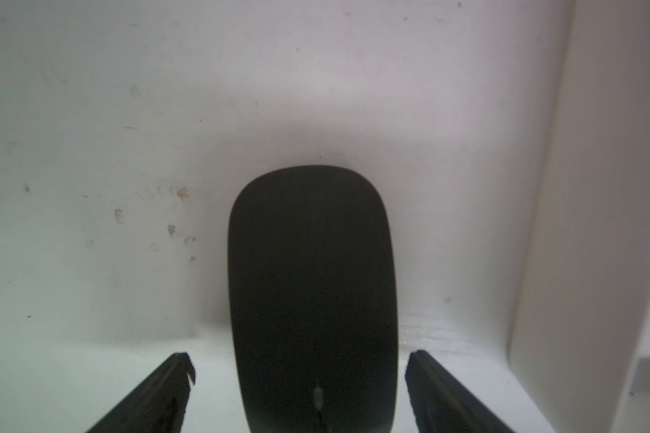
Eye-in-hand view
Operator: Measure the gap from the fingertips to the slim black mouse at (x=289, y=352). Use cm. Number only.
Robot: 1.5
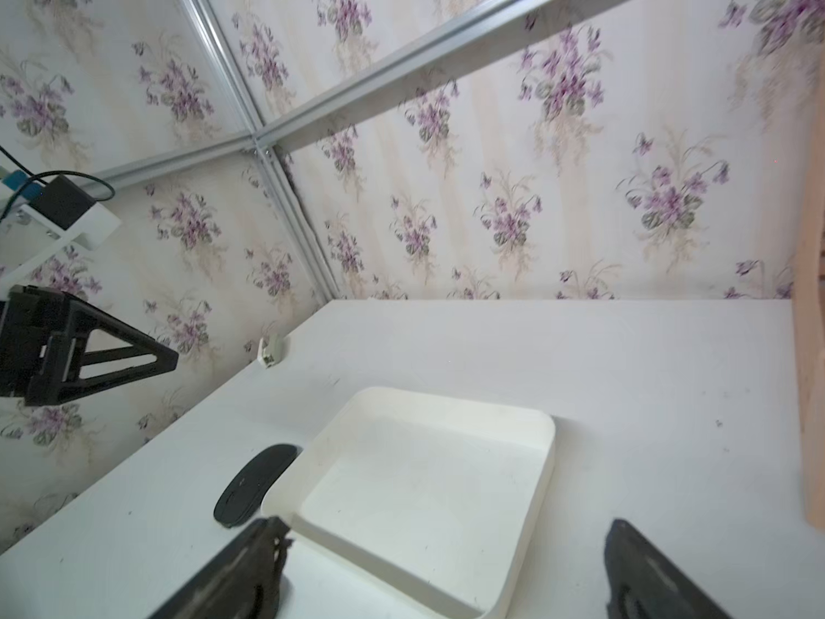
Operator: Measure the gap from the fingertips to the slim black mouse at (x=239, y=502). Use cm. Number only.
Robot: 44.3
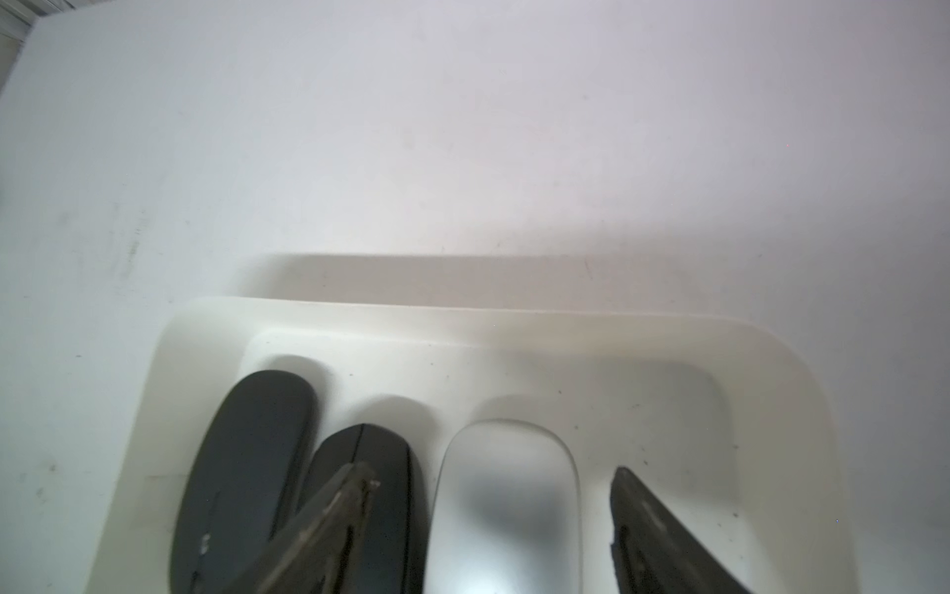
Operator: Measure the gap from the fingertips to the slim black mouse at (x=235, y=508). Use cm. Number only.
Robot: 13.2
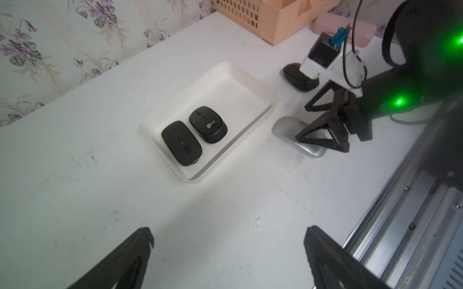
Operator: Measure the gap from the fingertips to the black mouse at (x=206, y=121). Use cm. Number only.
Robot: 27.9
